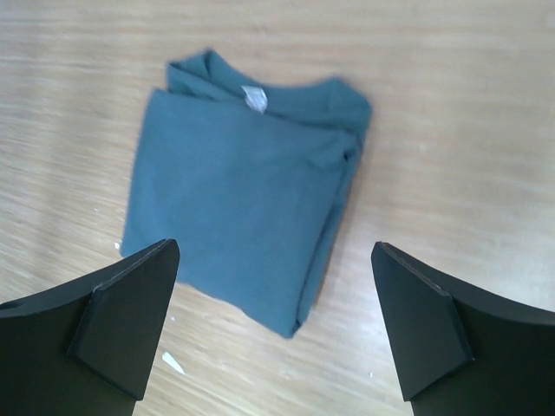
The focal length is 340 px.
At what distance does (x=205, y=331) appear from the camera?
1.269ft

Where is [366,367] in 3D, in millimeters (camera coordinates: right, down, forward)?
(82, 149, 314)

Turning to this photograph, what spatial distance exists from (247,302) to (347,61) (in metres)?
0.243

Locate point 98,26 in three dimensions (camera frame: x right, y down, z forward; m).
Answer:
(-0.239, -0.240, 0.445)

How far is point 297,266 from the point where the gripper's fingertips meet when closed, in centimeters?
15.5

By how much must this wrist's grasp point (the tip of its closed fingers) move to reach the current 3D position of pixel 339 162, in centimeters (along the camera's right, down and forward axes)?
(5.5, -5.7, 14.3)

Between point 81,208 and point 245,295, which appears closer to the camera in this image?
point 245,295

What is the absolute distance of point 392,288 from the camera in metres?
0.123

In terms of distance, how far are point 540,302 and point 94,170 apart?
505mm

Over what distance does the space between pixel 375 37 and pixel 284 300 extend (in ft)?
0.819

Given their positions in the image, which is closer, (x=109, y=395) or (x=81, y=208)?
(x=109, y=395)

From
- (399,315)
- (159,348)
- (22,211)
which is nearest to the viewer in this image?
(399,315)

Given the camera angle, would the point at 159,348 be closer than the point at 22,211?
Yes

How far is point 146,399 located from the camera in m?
0.425

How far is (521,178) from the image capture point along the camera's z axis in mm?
263

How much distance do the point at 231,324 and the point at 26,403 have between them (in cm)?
31.9

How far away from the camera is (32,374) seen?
65 mm

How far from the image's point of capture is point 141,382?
0.372ft

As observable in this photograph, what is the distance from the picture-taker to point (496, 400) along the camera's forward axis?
6.9cm

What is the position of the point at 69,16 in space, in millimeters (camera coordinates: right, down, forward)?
(-291, -267, 467)

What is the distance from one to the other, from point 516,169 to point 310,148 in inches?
6.46

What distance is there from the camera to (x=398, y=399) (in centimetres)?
30.3

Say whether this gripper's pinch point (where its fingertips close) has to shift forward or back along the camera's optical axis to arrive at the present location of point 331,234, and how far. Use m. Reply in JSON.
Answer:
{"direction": "forward", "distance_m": 0.155}

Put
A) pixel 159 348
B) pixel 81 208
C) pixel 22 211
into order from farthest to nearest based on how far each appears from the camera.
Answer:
pixel 22 211 > pixel 81 208 > pixel 159 348

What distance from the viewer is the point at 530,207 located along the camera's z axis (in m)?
0.261

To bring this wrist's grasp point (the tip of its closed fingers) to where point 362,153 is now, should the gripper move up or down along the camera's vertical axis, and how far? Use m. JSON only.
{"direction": "up", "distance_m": 0.067}

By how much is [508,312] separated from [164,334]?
1.347ft
